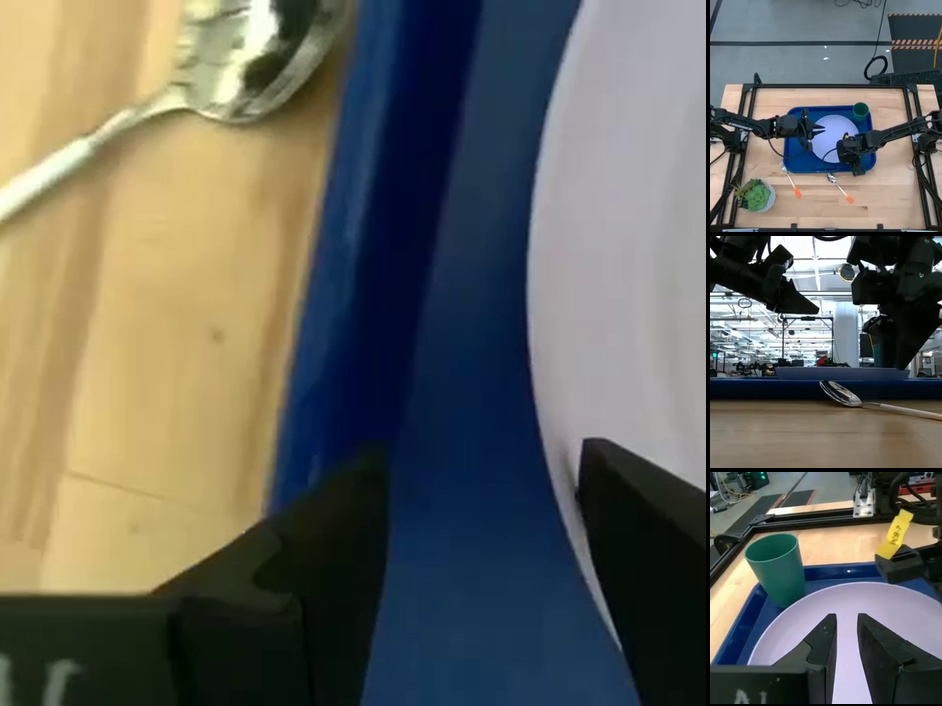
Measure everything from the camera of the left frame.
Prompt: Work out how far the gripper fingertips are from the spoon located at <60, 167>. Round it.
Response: 13 cm

